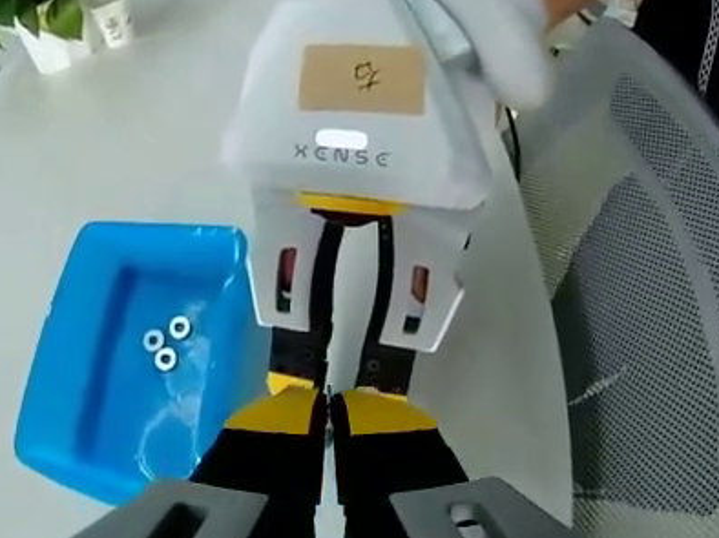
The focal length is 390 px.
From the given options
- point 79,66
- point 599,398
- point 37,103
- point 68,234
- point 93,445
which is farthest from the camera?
point 79,66

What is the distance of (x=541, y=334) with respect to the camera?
0.806 feet

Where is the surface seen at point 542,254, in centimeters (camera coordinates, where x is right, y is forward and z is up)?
(16.0, 31.1, 0.9)

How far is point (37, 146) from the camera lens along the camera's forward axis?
12.64 inches

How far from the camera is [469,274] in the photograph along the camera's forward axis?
10.56 inches

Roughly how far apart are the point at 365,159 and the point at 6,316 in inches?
13.22

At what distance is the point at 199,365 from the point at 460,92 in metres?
0.212

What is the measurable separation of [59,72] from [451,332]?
0.649 metres

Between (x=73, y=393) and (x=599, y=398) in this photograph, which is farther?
(x=599, y=398)

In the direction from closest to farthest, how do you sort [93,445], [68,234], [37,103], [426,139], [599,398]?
[426,139]
[93,445]
[599,398]
[68,234]
[37,103]

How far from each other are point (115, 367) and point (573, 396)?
12.59 inches

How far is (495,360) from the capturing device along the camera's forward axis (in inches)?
9.32

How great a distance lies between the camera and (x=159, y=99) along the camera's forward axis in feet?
1.187

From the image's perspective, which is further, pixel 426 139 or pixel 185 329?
pixel 185 329

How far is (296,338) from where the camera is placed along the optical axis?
6.17 inches

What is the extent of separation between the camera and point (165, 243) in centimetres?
22.1

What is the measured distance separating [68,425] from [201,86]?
367 mm

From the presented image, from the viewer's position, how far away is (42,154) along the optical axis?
31.4cm

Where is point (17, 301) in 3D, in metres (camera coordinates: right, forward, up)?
(-0.282, 0.228, -0.040)

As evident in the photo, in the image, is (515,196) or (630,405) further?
(515,196)

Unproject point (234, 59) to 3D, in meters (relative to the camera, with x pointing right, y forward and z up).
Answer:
(-0.151, 0.404, 0.255)

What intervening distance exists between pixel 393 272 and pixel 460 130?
3.11 inches

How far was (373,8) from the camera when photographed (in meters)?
0.070
